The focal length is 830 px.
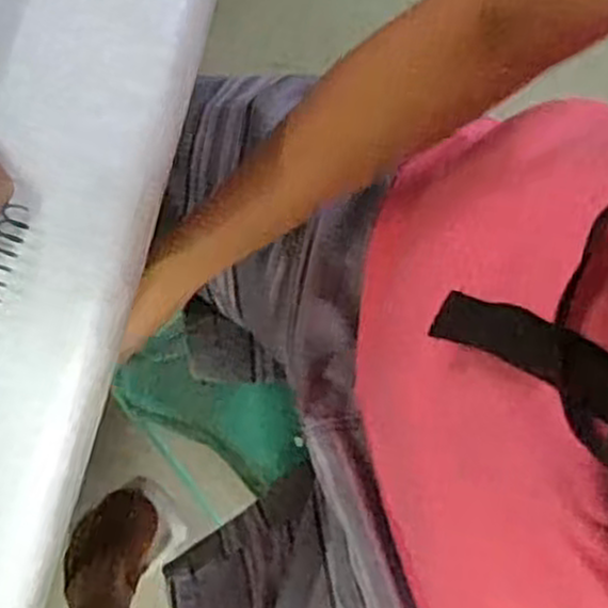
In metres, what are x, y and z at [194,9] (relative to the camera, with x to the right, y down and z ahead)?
(-0.046, -0.123, 0.334)

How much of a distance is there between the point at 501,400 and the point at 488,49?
0.152 m

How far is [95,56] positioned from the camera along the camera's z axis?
0.325 metres

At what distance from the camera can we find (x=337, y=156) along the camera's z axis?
408mm

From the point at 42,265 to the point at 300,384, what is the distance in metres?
0.192

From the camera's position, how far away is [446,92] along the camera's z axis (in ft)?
1.287

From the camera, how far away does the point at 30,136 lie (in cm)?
31.9

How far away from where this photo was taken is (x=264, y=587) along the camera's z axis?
51.2 cm

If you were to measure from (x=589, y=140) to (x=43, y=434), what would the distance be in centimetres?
28.6

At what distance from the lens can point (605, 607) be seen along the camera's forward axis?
13.75 inches

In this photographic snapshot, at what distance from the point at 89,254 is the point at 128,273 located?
0.018 metres

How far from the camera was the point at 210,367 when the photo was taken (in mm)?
542

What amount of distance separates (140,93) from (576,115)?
23.1 centimetres

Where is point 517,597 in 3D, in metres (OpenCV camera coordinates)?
(0.083, 0.116, 0.368)

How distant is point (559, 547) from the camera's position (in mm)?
353

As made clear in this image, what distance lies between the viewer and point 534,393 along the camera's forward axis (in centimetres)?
35.2

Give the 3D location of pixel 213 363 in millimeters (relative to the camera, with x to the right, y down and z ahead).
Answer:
(-60, 37, 540)
